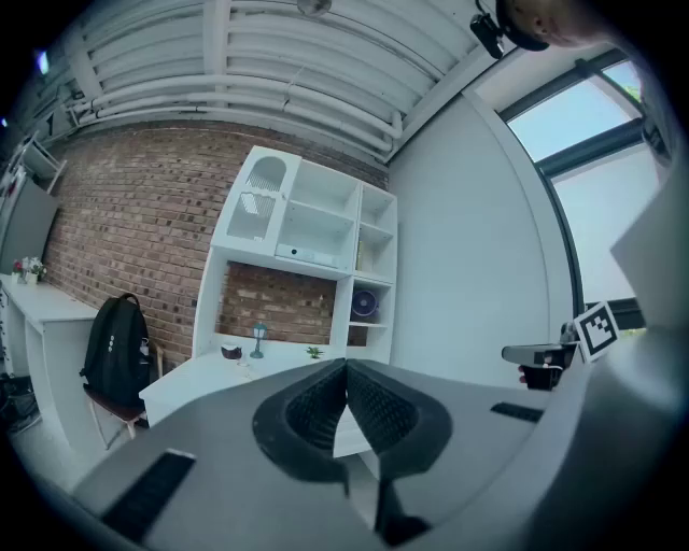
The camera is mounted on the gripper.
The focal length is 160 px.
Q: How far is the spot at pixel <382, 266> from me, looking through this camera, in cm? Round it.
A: 111 cm
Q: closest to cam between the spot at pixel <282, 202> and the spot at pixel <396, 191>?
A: the spot at pixel <282, 202>
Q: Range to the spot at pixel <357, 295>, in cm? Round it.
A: 96 cm
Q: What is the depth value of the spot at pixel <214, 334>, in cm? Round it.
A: 75 cm
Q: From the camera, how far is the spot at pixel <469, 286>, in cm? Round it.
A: 69 cm
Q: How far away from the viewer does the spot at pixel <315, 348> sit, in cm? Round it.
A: 84 cm
